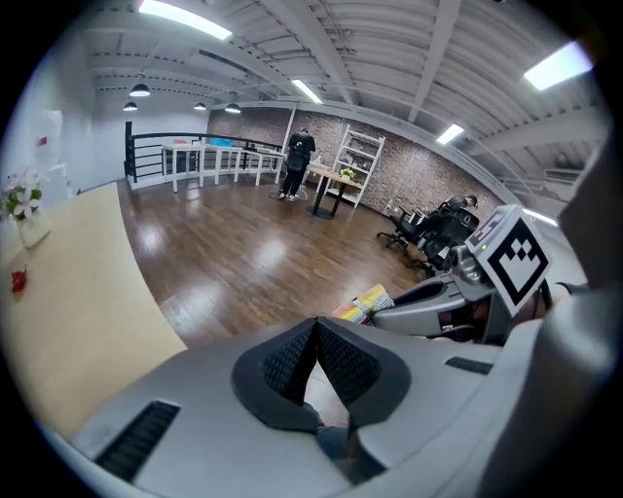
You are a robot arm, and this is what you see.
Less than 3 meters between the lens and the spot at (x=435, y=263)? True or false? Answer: True.
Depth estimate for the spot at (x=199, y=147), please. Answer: 1.76 meters.
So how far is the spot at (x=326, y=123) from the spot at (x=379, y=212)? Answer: 3.17 meters.
